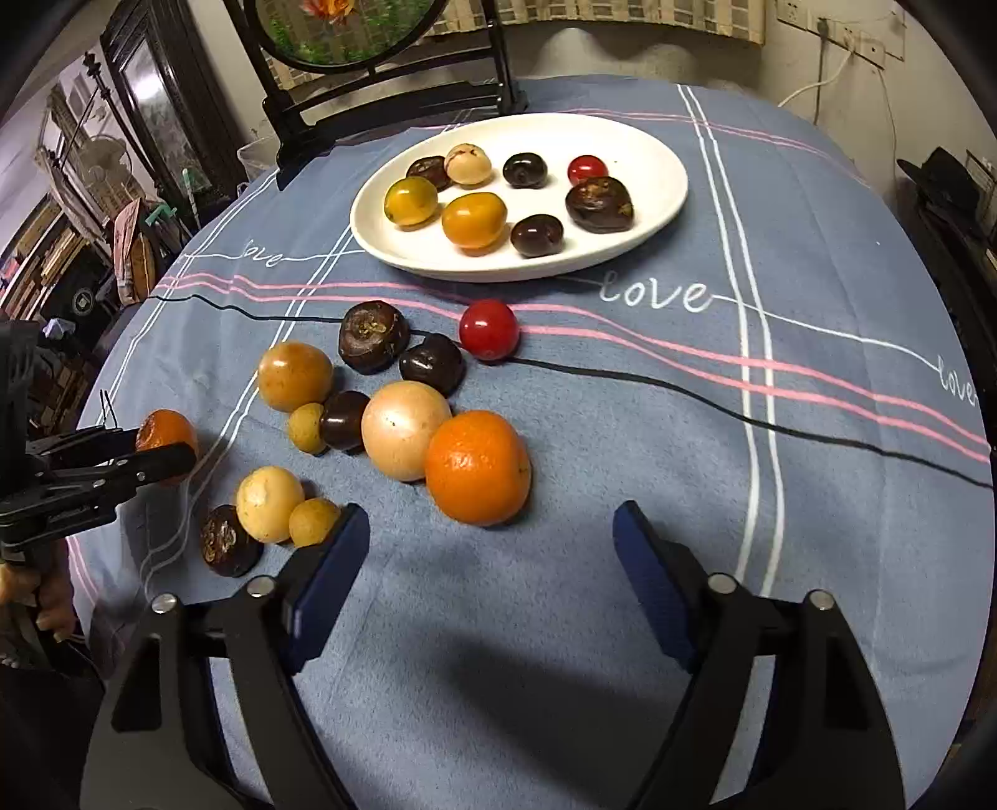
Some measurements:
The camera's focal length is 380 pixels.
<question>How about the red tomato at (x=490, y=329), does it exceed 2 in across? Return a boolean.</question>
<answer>False</answer>
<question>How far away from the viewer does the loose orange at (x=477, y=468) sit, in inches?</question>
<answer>That's 5.2 in.</answer>
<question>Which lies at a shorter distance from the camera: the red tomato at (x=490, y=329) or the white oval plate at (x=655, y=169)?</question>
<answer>The red tomato is in front.</answer>
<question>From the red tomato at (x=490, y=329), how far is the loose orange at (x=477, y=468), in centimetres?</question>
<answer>Close to 7.8 cm.</answer>
